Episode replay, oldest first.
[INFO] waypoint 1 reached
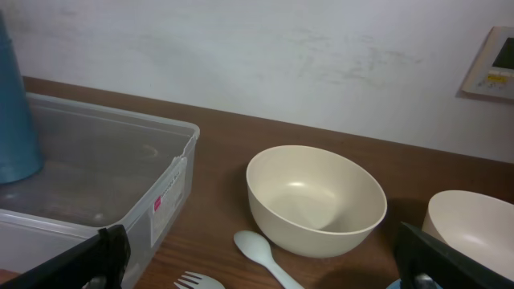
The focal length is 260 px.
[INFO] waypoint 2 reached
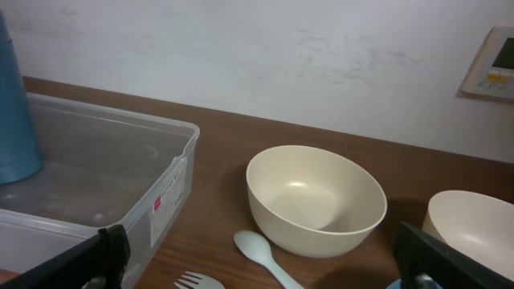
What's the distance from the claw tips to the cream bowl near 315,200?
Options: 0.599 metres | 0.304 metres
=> 0.304 metres
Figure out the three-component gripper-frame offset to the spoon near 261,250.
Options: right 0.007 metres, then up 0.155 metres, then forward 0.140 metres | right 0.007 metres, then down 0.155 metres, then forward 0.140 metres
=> right 0.007 metres, then down 0.155 metres, then forward 0.140 metres
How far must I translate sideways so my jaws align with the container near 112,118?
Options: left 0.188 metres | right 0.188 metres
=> left 0.188 metres
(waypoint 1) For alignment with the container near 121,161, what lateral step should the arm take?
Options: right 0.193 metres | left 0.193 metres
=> left 0.193 metres
